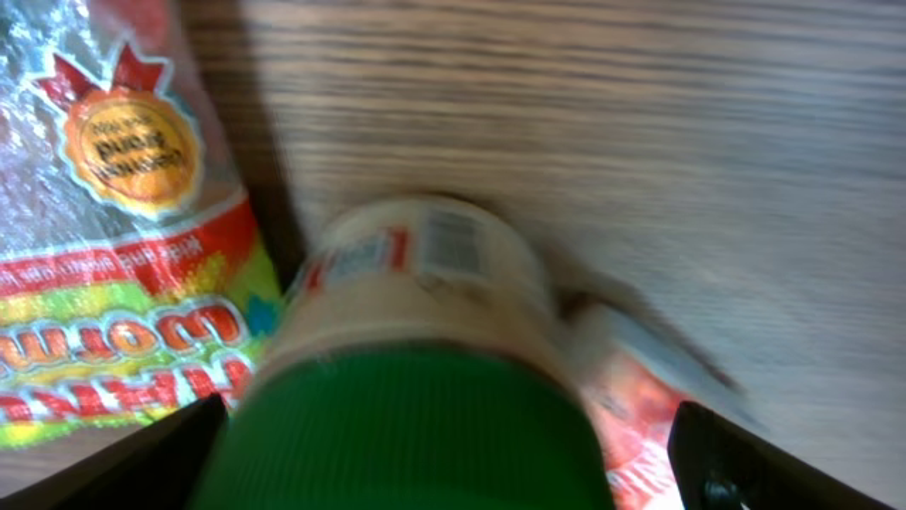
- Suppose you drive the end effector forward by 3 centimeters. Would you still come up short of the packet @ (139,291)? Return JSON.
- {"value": false}
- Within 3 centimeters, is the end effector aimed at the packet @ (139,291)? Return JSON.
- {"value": false}
